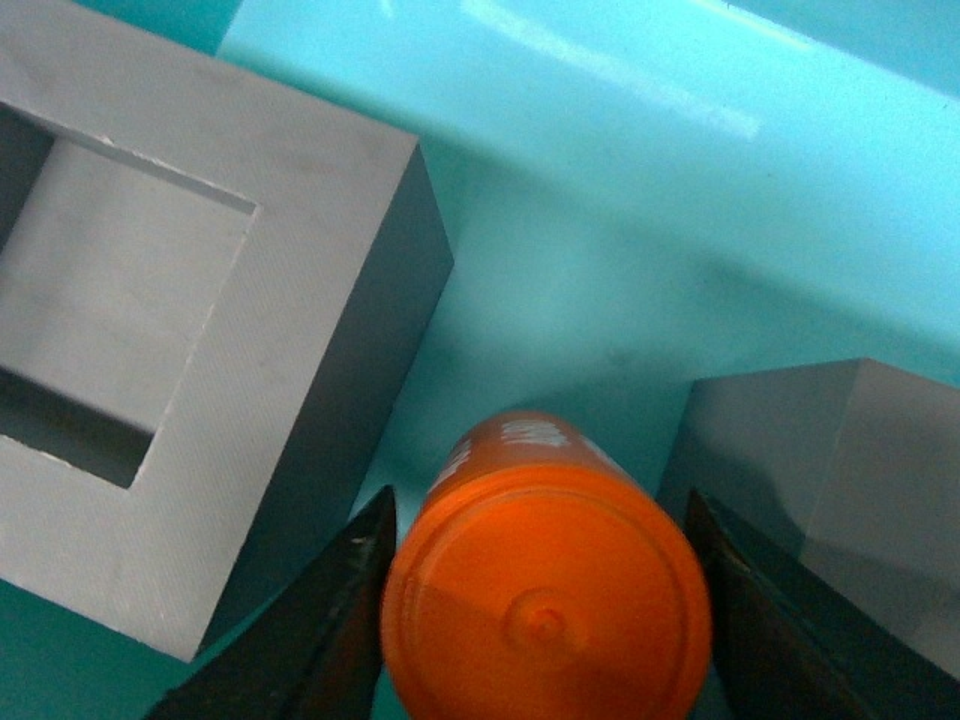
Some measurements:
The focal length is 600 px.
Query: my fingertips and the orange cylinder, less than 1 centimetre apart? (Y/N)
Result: N
